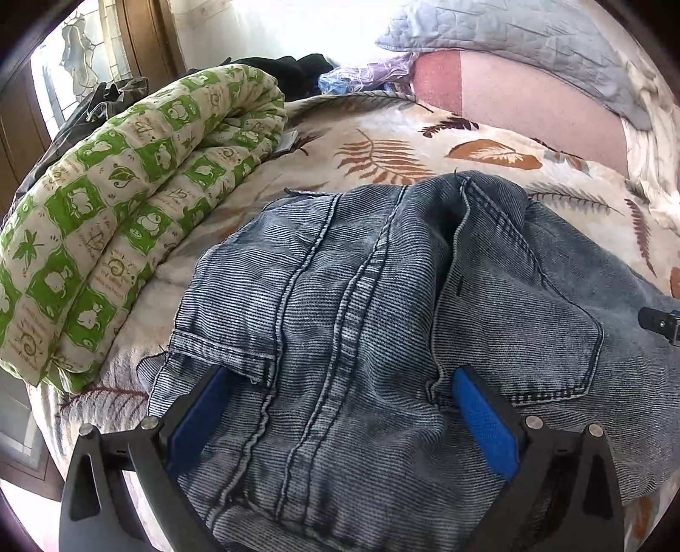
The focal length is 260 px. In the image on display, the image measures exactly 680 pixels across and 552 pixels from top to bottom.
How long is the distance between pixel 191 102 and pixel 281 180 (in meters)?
0.140

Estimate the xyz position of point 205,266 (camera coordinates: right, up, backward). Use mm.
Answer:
(-68, 13, -121)

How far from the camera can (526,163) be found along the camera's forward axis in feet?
0.900

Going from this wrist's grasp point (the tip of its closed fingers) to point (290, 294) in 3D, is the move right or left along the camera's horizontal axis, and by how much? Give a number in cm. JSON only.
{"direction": "left", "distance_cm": 1.9}

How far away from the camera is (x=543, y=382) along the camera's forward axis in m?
0.091

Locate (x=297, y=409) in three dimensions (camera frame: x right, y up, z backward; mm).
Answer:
(-16, -44, -90)

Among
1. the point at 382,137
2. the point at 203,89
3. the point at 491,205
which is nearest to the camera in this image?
the point at 491,205

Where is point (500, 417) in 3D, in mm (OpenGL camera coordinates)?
(52, -40, -65)

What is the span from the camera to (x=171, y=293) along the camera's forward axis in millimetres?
175

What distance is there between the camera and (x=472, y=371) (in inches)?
3.59

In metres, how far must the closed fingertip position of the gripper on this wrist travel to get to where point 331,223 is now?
0.072

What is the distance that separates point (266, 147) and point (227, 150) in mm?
63

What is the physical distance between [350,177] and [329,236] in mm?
157

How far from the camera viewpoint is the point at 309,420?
87 millimetres

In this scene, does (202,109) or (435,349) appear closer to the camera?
(435,349)

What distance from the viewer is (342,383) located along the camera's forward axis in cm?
9.2

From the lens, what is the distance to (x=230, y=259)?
0.399ft

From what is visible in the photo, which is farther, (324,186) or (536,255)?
(324,186)

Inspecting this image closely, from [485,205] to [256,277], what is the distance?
12.5 cm

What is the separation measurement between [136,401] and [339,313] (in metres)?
0.147

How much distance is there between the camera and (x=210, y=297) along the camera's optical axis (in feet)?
0.355

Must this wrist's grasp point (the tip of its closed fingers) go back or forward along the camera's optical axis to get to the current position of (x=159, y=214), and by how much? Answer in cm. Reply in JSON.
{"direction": "forward", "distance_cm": 5.6}

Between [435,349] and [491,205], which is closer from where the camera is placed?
[435,349]

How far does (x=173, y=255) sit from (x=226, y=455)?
0.646 ft

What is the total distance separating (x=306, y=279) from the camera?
106 mm

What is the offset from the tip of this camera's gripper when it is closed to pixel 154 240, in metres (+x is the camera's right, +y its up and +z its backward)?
(-0.161, 0.081, -0.052)

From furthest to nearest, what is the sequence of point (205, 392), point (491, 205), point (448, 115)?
point (448, 115), point (491, 205), point (205, 392)
